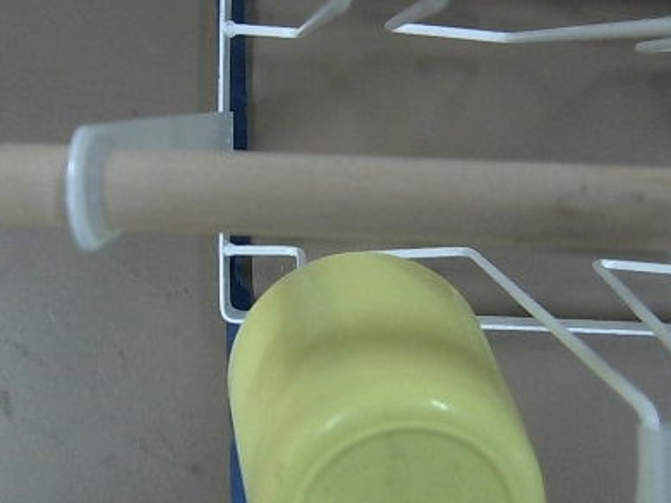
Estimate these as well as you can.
Query: How far from the cup near [383, 454] is the wooden rod near [469, 199]?
A: 5.2 in
B: 2.0 in
C: 3.3 in
Result: B
Query: For this image, determine the depth of the wooden rod near [469, 199].
A: 2.3 in
B: 4.8 in
C: 1.1 in
Result: B
Query: Camera-wise, the spot at pixel [234, 163] or the cup near [383, 454], which is closer?
A: the cup near [383, 454]
B: the spot at pixel [234, 163]
Result: B
Query: Quick sanity check: the spot at pixel [474, 71] more than 20 in out from the camera?
A: No
B: Yes
Result: A
Query: Guess how far the spot at pixel [210, 455] is from the lens.
A: 5.9 in
B: 26.1 in
C: 12.5 in
D: 2.8 in
Result: C
Query: Tell me the distance between the camera and the spot at pixel [644, 134].
A: 11.5 in
B: 7.8 in
C: 5.4 in
D: 3.7 in
Result: A
Query: So how far away from us is the spot at pixel [436, 182] in this picture?
A: 2.3 in
B: 1.1 in
C: 4.8 in
Result: C
